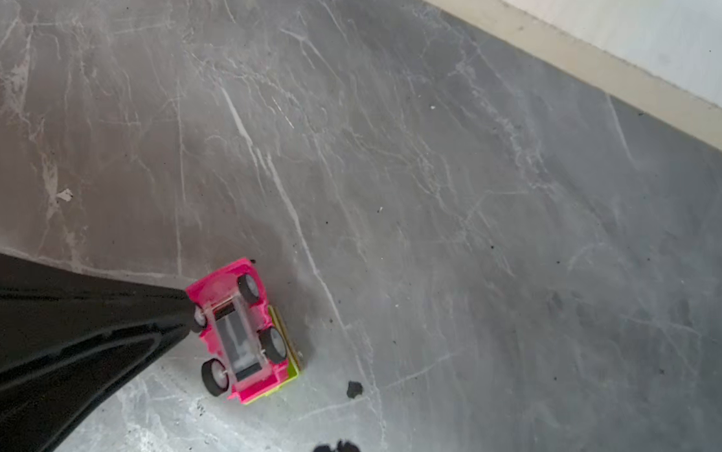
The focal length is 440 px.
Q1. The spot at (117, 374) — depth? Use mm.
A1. 127 millimeters

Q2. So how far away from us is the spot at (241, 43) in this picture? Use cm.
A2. 21.8 centimeters

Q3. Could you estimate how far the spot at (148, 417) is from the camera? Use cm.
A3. 18.7 centimeters

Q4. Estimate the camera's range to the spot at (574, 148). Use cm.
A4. 20.4 centimeters

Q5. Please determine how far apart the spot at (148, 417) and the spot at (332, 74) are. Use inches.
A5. 6.7 inches

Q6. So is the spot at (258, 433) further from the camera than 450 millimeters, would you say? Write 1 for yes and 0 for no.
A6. 0

